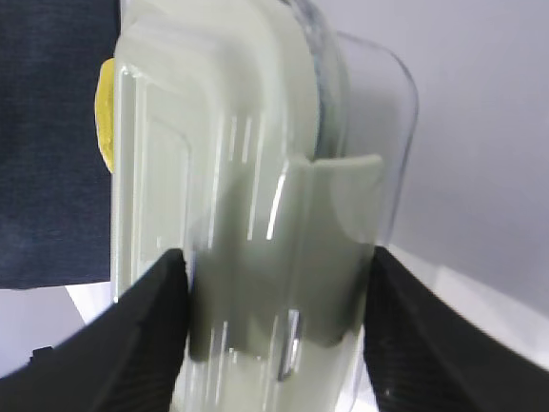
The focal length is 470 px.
From where the picture was taken, the point at (162, 205) is about 12.5 cm away.
The point at (278, 231) has a depth from the camera of 8.7 cm.
The estimated depth of the point at (193, 28) from the camera is 10.2 cm.
The picture puts the point at (246, 140) at a depth of 8.8 cm.
The z-distance from the camera to the point at (203, 255) is 10.0 cm.
